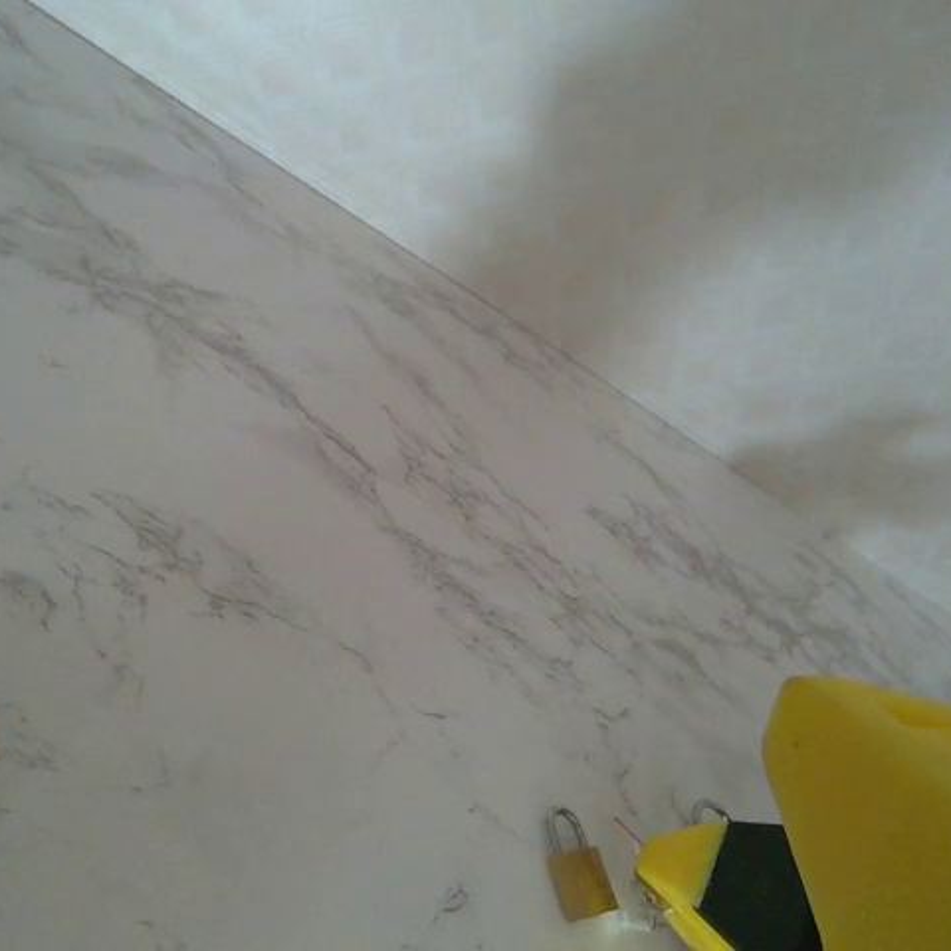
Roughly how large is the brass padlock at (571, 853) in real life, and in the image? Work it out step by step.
True size ≈ 4.4 cm
Endpoints: (556, 808), (592, 915)
Apparent size = sqrt((592 - 556)^2 + (915 - 808)^2) = 113 px
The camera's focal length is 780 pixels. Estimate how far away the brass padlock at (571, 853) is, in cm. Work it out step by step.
Depth = focal length * true size / apparent size = 780 * 4.4 / 113 = 30.4 cm
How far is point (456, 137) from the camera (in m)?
0.516
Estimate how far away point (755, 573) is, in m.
0.573
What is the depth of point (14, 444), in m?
0.297
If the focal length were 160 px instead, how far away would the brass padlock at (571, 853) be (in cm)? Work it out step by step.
Depth = focal length * true size / apparent size = 160 * 4.4 / 113 = 6.2 cm
